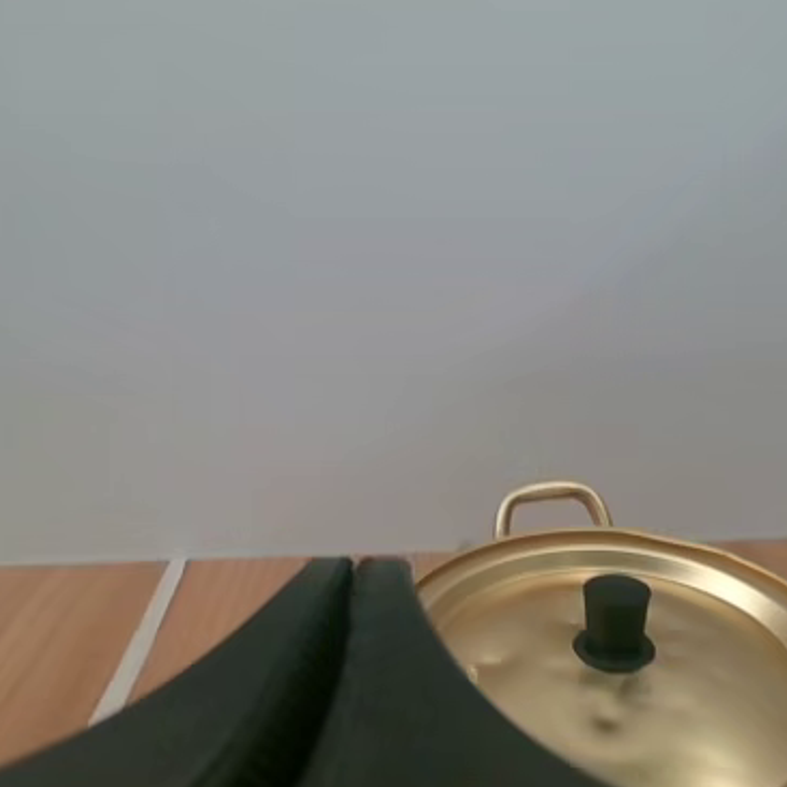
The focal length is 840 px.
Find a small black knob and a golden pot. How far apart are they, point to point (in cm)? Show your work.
Small black knob: at (611, 646), depth ≈ 27.7 cm
Golden pot: at (717, 695), depth ≈ 26.6 cm
Gap in the image plane ≈ 3.4 cm
Depth gap = 27.7 − 26.6 = 1.1 cm
Total distance = √(gap in the image plane² + depth gap²) = √(3.4² + 1.1²) = 3.6 cm
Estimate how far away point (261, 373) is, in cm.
46.1
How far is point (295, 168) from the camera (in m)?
0.423
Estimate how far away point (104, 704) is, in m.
0.378
